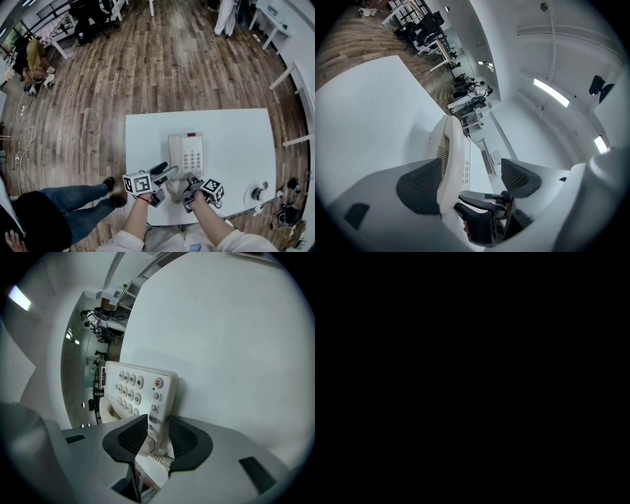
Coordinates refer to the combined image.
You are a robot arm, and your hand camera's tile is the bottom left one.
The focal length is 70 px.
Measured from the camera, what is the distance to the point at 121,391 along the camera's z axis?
13.1cm

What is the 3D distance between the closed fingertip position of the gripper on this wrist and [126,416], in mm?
61

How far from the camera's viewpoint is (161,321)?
0.491ft

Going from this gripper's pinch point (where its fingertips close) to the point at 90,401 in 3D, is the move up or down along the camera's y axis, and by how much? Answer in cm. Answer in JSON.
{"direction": "down", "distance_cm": 52.4}

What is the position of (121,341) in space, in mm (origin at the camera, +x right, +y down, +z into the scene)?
(-1568, -1582, 2784)

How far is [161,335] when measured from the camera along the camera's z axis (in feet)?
0.487

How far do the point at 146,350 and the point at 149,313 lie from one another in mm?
124

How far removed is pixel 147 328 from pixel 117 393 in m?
0.186

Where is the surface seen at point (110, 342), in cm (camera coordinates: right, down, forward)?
(-372.6, -282.9, 489.4)

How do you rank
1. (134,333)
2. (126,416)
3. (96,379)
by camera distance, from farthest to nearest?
1. (96,379)
2. (134,333)
3. (126,416)

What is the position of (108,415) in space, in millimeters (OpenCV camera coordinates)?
(-116, 86, 145)

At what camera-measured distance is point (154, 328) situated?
16.4 centimetres

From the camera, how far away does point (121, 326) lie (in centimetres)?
157.5

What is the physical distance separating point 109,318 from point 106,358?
165.69 inches

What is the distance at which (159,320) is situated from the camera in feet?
0.505

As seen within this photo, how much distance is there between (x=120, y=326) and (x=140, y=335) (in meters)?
2.025

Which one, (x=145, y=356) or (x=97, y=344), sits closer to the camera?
(x=145, y=356)

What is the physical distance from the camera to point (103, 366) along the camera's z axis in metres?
2.080

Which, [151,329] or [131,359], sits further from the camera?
[131,359]

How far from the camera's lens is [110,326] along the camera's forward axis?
1.482 meters

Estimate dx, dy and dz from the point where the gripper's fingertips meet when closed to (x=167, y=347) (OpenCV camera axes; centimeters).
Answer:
(2.5, -11.3, 3.1)

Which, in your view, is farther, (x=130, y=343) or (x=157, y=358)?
(x=130, y=343)

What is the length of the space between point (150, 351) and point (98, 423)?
3712mm

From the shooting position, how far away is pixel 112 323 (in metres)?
1.429

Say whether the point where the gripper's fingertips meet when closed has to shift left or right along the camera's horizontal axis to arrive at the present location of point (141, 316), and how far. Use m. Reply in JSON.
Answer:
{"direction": "left", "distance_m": 0.052}

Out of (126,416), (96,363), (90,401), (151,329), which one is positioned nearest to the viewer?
(126,416)

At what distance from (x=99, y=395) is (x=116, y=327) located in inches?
90.54
